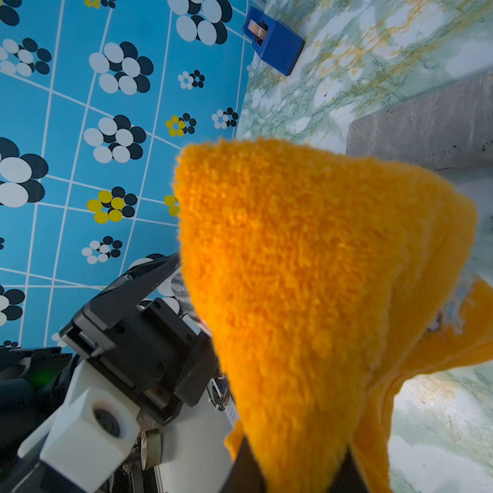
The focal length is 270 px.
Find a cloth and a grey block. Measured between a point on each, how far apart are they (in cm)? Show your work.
Cloth: at (327, 243), depth: about 5.9 cm
Grey block: at (455, 127), depth: about 23.7 cm
Difference across the image: about 16.7 cm
Depth difference = 23.7 - 5.9 = 17.8 cm
Straight-line distance = sqrt(difference across the image^2 + depth difference^2) = sqrt(16.7^2 + 17.8^2) = 24.4 cm
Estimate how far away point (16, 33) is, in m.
0.508
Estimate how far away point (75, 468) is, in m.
0.121
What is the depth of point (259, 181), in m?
0.061
